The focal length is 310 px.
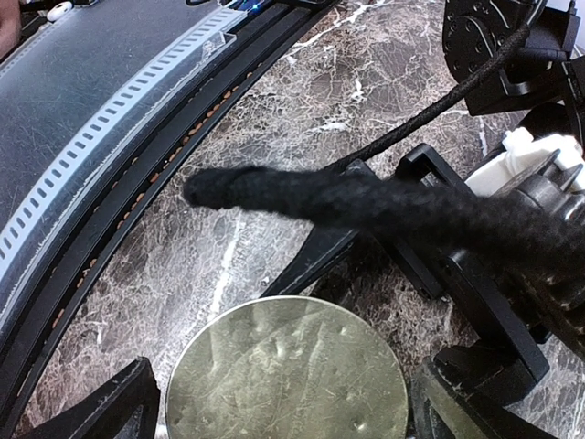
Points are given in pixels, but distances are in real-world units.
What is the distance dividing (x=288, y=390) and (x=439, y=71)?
29.8 cm

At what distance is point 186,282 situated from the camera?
0.591 feet

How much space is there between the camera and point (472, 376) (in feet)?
0.328

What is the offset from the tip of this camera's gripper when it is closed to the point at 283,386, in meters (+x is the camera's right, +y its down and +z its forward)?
(0.000, 0.000, -0.005)

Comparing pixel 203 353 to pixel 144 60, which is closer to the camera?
pixel 203 353

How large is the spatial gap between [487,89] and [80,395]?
294 mm

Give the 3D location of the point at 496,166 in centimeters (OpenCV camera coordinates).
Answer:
(7.1, -1.8, 8.7)

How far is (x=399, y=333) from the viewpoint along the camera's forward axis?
160mm

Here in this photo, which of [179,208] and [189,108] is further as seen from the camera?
[189,108]

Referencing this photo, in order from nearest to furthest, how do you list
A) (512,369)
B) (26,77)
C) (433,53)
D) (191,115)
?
(512,369) → (191,115) → (433,53) → (26,77)

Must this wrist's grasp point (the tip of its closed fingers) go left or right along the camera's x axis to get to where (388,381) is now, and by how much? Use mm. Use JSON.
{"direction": "right", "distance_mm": 33}

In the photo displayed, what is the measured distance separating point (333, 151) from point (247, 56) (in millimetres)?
142

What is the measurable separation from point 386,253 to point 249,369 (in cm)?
11.8

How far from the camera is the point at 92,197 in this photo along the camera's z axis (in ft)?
0.695

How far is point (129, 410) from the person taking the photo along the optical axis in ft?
0.244

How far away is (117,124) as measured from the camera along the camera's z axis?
241 mm

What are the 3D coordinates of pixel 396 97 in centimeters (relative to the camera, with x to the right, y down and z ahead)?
(9.5, -10.3, 23.9)

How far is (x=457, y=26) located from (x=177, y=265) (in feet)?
0.706

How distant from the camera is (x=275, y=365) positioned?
9.2 cm

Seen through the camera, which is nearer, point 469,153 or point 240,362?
point 240,362

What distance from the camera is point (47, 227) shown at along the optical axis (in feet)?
0.651

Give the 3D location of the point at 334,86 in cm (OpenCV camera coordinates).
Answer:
(4.3, -11.3, 24.7)

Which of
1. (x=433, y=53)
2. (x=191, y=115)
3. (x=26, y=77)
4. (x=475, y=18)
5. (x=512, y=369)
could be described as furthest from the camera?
(x=26, y=77)

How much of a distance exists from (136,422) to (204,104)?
233mm

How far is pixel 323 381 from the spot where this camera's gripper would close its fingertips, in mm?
13

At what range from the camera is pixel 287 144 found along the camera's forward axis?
8.68 inches

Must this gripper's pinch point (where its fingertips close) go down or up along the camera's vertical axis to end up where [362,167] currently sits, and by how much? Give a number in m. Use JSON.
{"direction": "up", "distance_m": 0.072}
